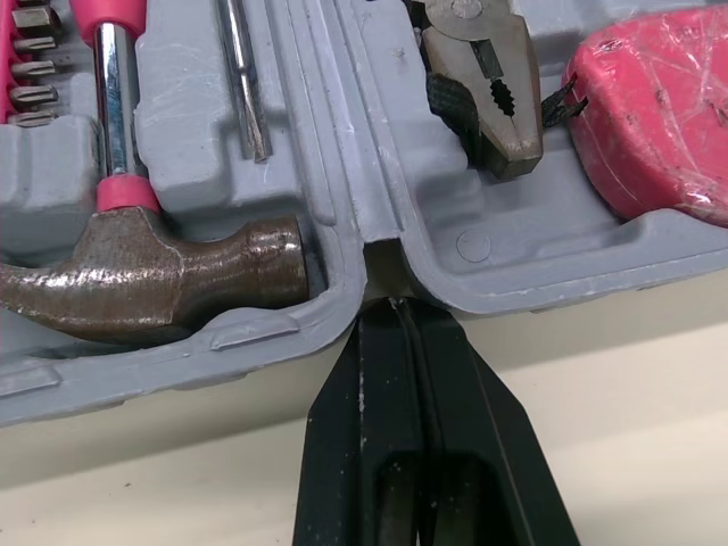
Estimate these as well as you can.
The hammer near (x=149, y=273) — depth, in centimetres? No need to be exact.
8 cm
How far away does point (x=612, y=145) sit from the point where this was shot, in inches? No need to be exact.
4 in
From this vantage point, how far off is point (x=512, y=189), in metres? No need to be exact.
0.10 m
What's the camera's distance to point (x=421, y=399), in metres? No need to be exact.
0.07 m
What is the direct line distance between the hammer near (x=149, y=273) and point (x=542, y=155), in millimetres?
87 mm
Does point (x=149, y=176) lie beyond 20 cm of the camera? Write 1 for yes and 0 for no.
0
